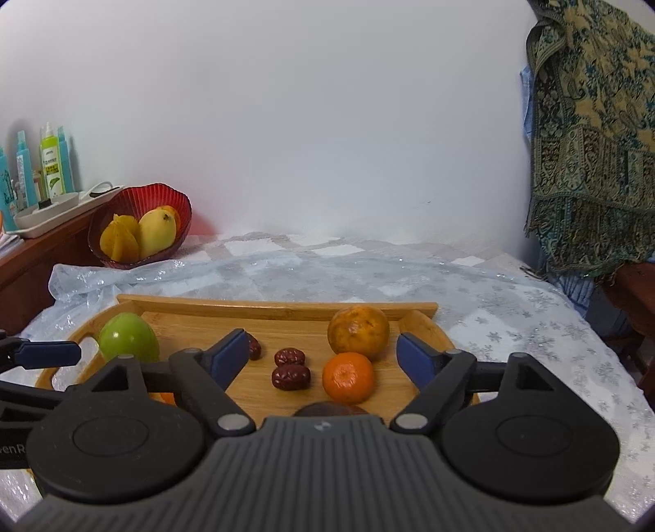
1. The red bowl at (139, 227) or the larger mottled orange fruit at (358, 331), farther from camera?
Options: the larger mottled orange fruit | the red bowl
the red bowl
2. I need to know which of the point at (537, 65) and the point at (257, 399) is farther from the camera.
Options: the point at (537, 65) | the point at (257, 399)
the point at (537, 65)
3. the point at (168, 98) vs the point at (492, 75), which is further away
Options: the point at (492, 75) | the point at (168, 98)
the point at (168, 98)
4. Between the red bowl at (139, 227) and the larger mottled orange fruit at (358, 331), what's the distance?
Options: 103 mm | 207 mm | 417 mm | 840 mm
417 mm
5. Less than 400 mm from the camera: is that where the point at (421, 108) is?
Options: Yes | No
No
6. How long would a straight line from the point at (199, 142) to the point at (492, 75) be?
Options: 319 mm | 1192 mm | 617 mm
617 mm
7. What's the depth to the point at (395, 90)?
Options: 839 mm | 1416 mm | 2392 mm | 497 mm
497 mm
8. How far does the point at (199, 142) lie from the point of view of this shot?
Options: 569 mm | 1099 mm
569 mm
